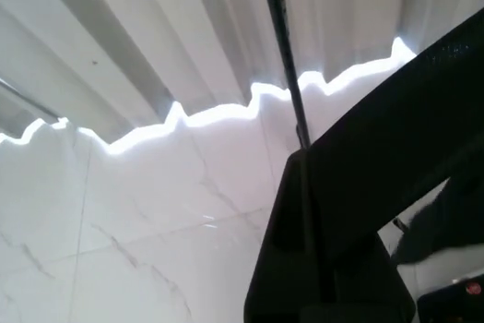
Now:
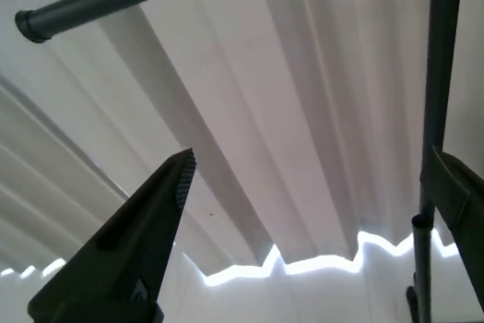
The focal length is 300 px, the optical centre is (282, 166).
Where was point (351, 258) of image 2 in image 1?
[246, 104]
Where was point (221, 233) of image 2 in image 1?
[114, 94]
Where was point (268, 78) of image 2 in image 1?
out of view
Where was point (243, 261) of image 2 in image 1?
[144, 121]
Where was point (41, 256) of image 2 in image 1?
out of view
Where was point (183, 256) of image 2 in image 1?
[79, 130]
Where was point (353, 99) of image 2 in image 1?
out of view
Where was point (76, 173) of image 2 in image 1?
out of view
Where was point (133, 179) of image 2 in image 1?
out of view
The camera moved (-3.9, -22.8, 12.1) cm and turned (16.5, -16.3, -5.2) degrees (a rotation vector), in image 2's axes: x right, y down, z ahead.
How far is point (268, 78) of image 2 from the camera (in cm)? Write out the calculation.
In image 1: out of view, so can't triangulate
Estimated depth ≈ 74.1 cm
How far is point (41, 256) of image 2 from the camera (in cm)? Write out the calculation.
In image 1: out of view, so can't triangulate
Estimated depth ≈ 156.5 cm
